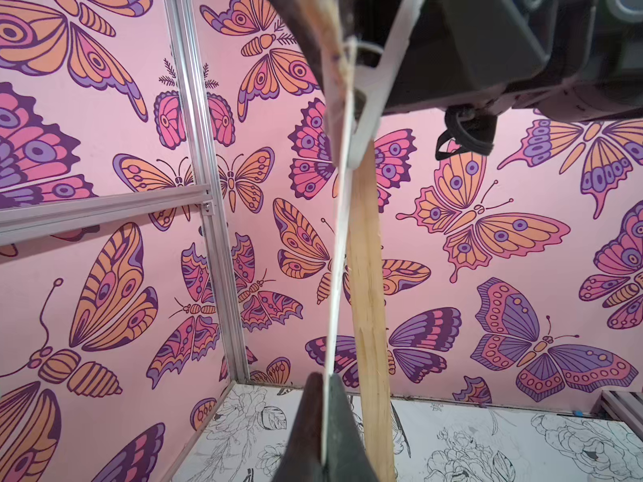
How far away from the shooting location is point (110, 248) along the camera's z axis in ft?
1.278

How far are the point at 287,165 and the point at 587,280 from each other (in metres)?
0.562

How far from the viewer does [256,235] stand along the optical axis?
583 millimetres

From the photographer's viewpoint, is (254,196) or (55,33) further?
(254,196)

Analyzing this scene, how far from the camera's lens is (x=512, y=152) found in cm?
43.1

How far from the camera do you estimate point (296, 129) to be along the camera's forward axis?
0.505 metres

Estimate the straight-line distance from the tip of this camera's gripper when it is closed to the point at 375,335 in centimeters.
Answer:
14.3

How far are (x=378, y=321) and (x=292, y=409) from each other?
408mm

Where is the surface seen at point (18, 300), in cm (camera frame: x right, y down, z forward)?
(-32.0, 5.9, 29.2)

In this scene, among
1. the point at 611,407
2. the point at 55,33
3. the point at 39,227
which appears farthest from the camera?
the point at 611,407

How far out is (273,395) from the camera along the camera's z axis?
22.63 inches

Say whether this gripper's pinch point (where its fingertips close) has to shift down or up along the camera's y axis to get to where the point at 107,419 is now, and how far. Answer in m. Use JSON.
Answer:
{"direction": "down", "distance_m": 0.178}

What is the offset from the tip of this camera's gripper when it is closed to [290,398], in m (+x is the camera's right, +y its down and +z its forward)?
(-0.064, 0.253, 0.465)

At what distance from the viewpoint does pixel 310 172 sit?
20.43 inches

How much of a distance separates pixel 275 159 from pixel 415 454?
0.532 metres

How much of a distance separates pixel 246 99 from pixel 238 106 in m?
0.021

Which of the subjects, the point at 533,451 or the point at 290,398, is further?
the point at 290,398

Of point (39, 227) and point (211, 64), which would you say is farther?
point (211, 64)

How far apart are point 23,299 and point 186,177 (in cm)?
29.7

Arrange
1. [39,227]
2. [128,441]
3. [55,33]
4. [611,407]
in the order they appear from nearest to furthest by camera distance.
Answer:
[39,227] < [55,33] < [128,441] < [611,407]

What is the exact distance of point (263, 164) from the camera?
53.9 cm

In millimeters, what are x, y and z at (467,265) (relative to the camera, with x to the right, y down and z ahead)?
(269, 42, 492)

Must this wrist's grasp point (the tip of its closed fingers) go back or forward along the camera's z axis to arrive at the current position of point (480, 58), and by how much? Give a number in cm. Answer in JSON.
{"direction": "back", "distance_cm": 1.8}

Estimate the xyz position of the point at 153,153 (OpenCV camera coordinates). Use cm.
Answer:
(-28.3, -13.9, 46.0)

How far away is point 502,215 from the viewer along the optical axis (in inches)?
18.00

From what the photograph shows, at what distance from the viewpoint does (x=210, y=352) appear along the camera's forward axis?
589 mm

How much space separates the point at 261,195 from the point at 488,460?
56.7 cm
